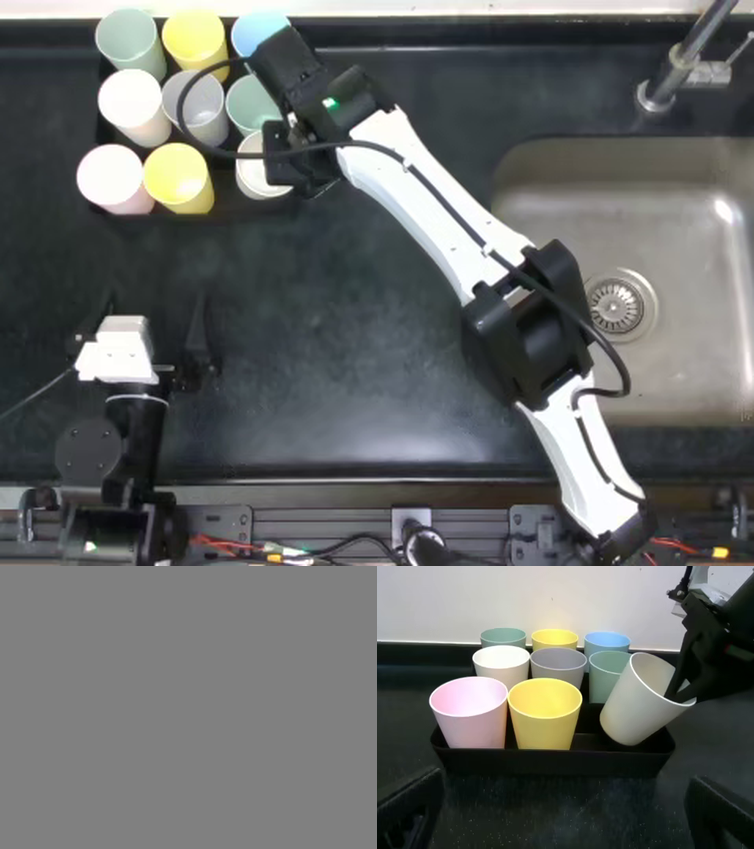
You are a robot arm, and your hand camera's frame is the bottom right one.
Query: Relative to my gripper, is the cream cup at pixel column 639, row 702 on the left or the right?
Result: right
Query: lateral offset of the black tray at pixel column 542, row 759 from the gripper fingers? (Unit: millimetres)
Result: left by 18 millimetres
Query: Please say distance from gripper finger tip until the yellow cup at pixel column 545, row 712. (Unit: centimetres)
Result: 20.7 centimetres
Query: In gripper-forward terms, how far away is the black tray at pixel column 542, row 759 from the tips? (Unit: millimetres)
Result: 138 millimetres
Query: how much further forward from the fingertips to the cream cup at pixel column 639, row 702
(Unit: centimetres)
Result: 15.0 centimetres
